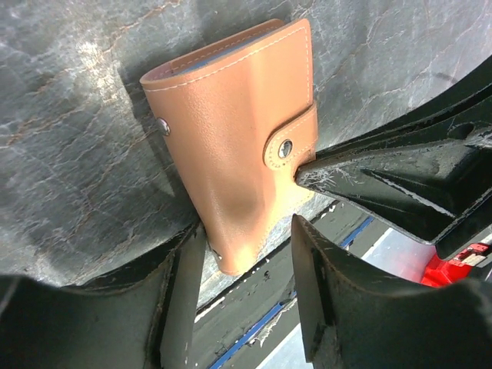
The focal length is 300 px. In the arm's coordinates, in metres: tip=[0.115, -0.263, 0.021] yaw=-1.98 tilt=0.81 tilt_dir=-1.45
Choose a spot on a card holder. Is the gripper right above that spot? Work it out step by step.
Card holder: at (238, 154)
Where the gripper would land: (246, 225)
Offset right in the image ≈ -0.008 m
Offset up in the image ≈ 0.040 m
Image right, in the arm's axes = (cos(yaw), sin(yaw)) = (cos(-1.98), sin(-1.98)) = (-0.398, -0.917)
Image up, in the arm's axes = (-sin(yaw), cos(yaw)) = (0.917, -0.398)
Move = offset right * image right + offset up * image up = -0.008 * (-0.398, -0.917) + 0.040 * (0.917, -0.398) = (0.040, -0.009) m
Target = tip + move = (0.115, -0.263) + (0.040, -0.009) = (0.155, -0.272) m
Length of the move = sqrt(0.040^2 + (-0.009)^2) = 0.041 m
Lined up (within 0.02 m)? 0.041 >= 0.02, so no
